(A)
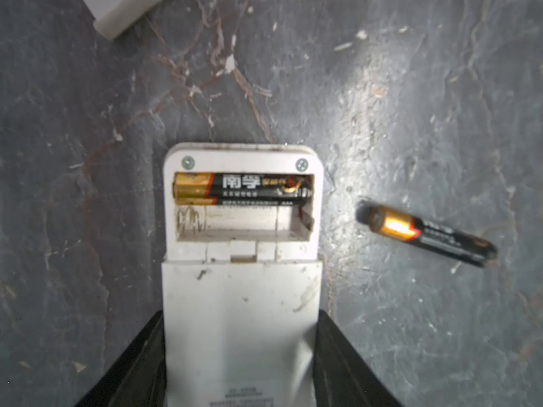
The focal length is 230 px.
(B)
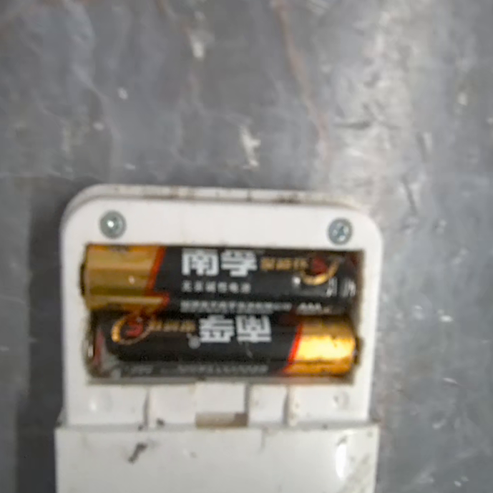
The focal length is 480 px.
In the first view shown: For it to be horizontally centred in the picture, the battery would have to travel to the left.
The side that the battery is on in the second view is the left.
